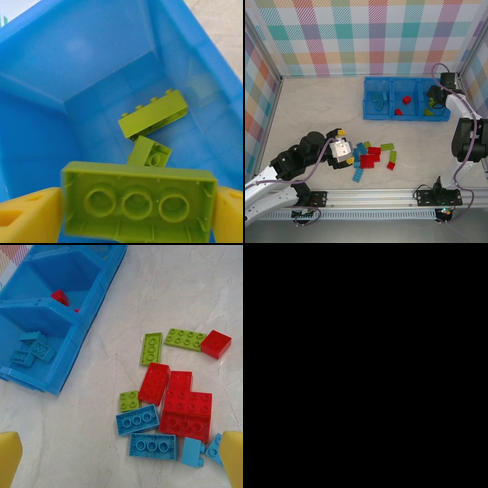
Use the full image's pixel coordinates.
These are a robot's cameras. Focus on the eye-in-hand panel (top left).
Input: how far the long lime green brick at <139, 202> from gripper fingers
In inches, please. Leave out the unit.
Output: 0.2
